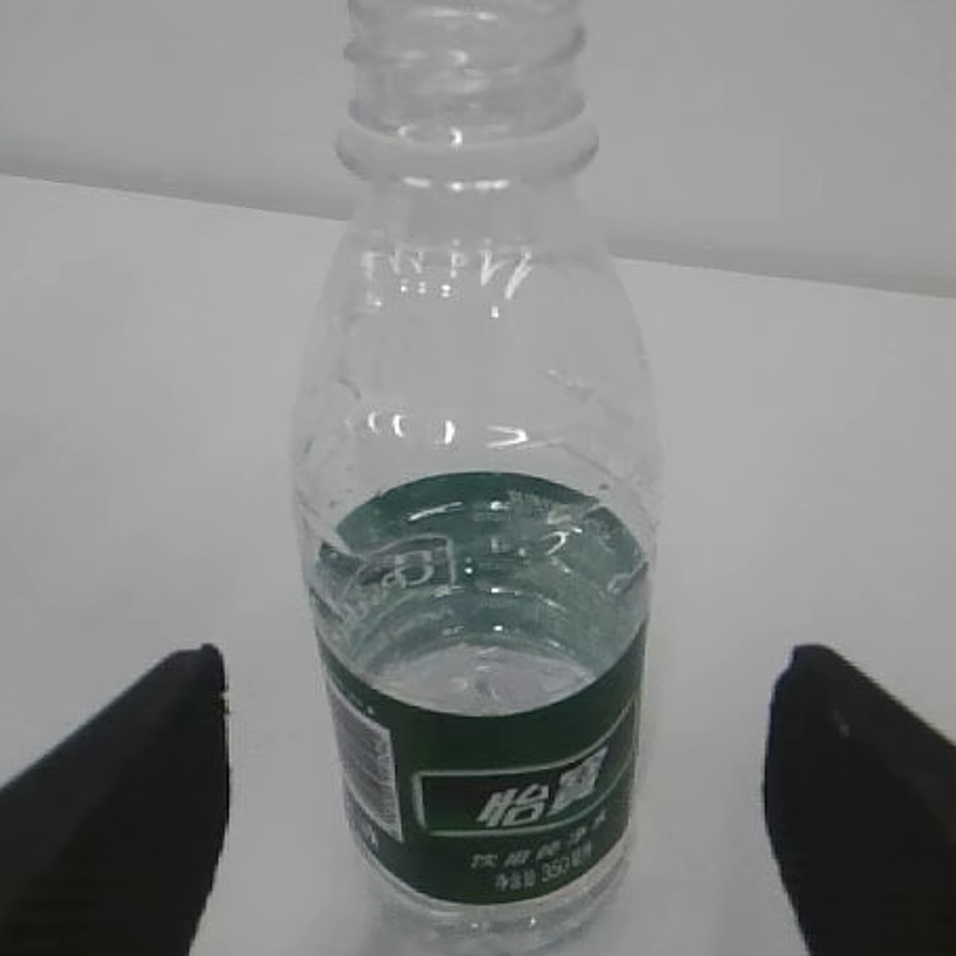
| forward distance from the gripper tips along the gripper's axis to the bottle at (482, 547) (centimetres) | 3 |
